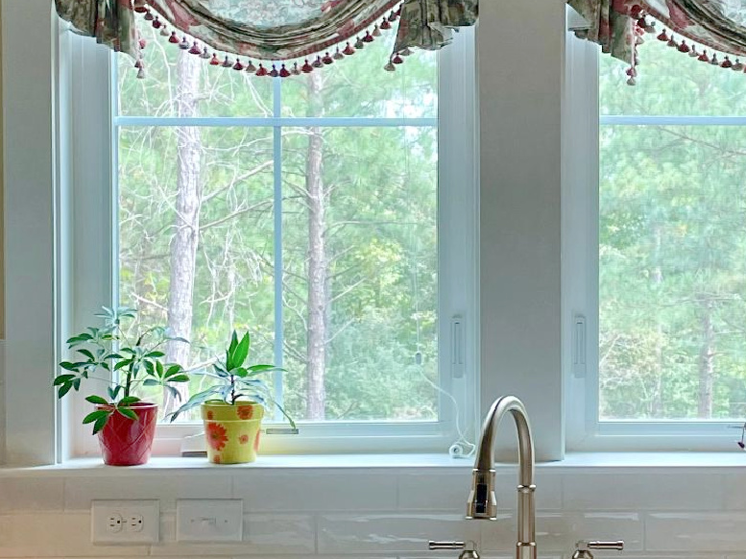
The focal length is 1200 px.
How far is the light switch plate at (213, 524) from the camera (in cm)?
231.2
